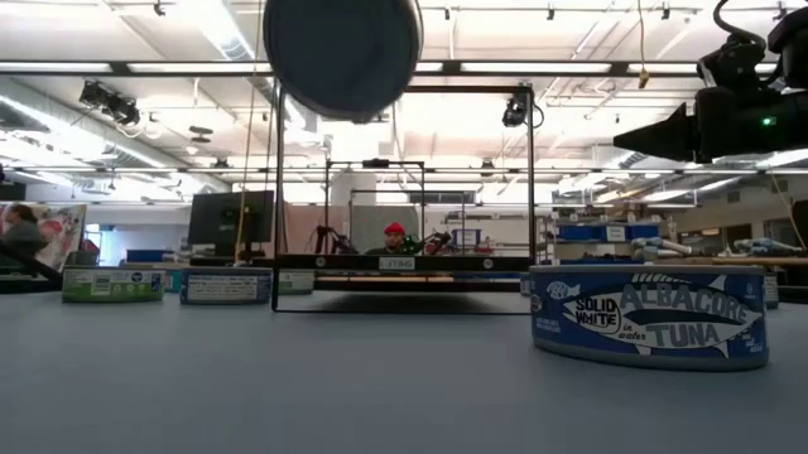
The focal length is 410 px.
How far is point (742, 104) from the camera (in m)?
0.413
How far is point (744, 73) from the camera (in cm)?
39.8
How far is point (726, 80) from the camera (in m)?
0.410
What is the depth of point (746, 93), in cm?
40.4
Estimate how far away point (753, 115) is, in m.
0.404
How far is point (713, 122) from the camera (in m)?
0.367
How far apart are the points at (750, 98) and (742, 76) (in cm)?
2.4
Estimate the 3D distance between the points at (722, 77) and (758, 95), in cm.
3.5
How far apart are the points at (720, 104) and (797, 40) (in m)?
0.132
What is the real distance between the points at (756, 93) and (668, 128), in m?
0.077
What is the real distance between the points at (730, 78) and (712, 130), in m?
0.082
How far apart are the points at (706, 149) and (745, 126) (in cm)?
7.9
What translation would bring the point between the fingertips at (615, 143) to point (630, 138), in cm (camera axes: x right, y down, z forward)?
0.8, -0.2, -1.8
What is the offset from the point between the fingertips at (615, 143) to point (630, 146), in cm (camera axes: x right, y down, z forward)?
0.9, 0.8, -1.7
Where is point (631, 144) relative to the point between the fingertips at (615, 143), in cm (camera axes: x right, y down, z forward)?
0.9, 0.5, -1.8
